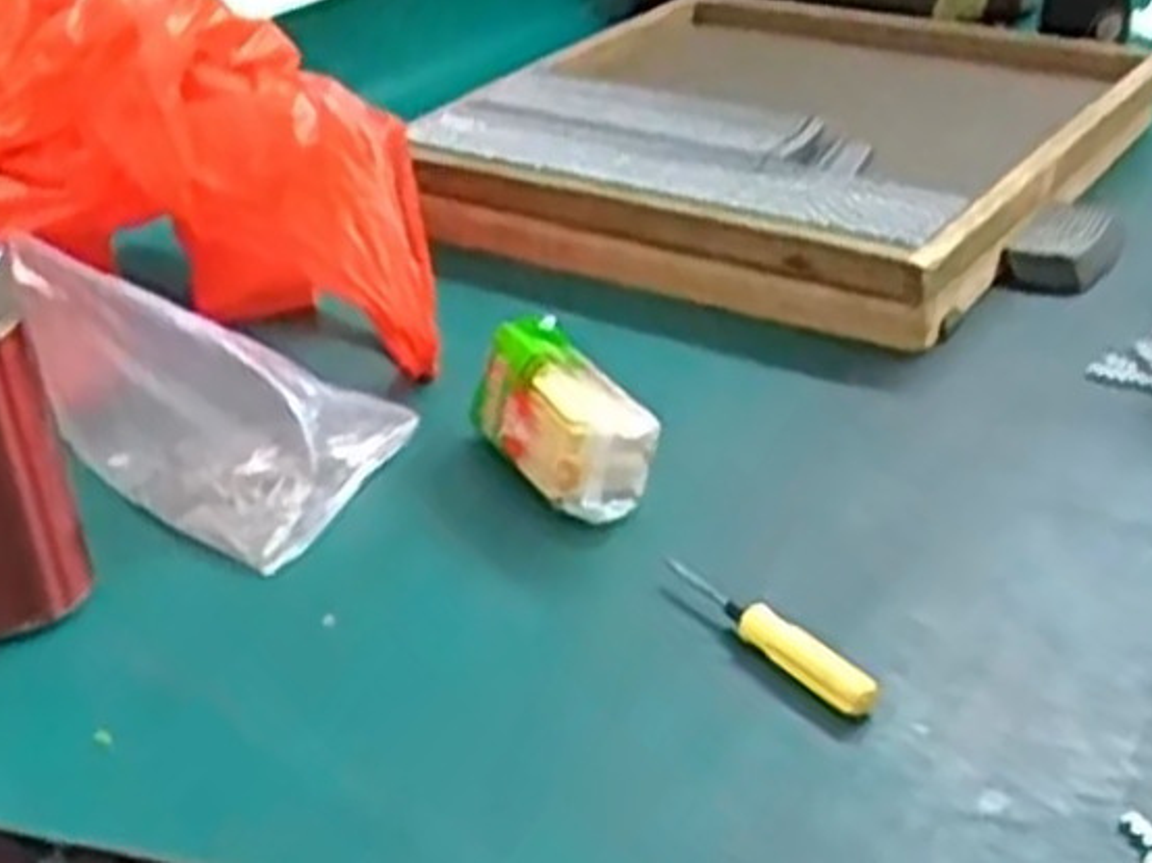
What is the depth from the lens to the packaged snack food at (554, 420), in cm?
79.2
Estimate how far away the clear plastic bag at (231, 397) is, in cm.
79.4
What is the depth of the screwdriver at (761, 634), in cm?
66.8
